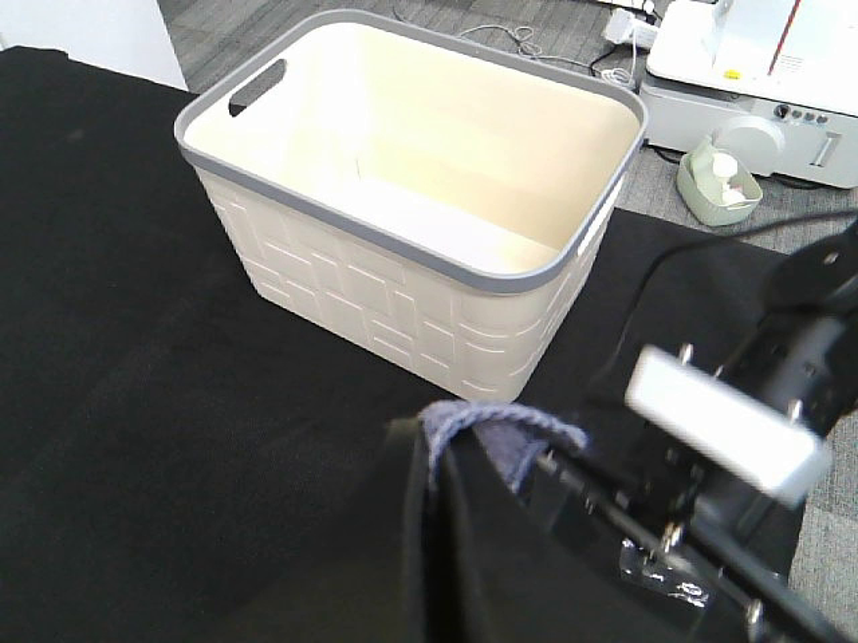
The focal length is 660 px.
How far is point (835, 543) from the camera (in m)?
0.853
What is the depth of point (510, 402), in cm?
62.3
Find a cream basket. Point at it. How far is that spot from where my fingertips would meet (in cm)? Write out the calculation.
Where the fingertips would meet: pixel (425, 466), depth ≈ 12.1 cm
Cream basket: pixel (404, 267), depth ≈ 51.3 cm
Ahead = object depth - fingertip depth = 51.3 - 12.1 = 39.2 cm
Right of the fingertips ≈ -1.7 cm
Down from the fingertips ≈ -5.1 cm
Distance = √(ahead² + right² + down²) = √(39.2² + (-1.7)² + (-5.1)²) = 39.6 cm
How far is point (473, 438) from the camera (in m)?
0.107
